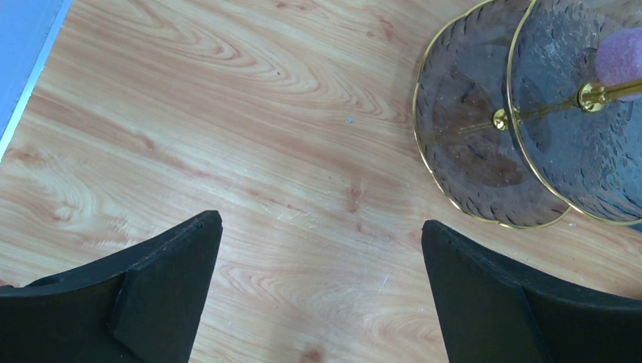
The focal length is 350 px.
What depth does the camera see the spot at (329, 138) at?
Approximately 36.3 centimeters.
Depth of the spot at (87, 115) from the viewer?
Approximately 32.9 centimeters.
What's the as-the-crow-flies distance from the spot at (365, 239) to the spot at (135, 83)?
Approximately 27.7 centimeters.
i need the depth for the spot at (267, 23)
Approximately 35.2 centimeters.
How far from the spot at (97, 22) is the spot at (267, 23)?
Approximately 16.1 centimeters.
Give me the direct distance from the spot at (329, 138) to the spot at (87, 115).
Approximately 23.4 centimeters.
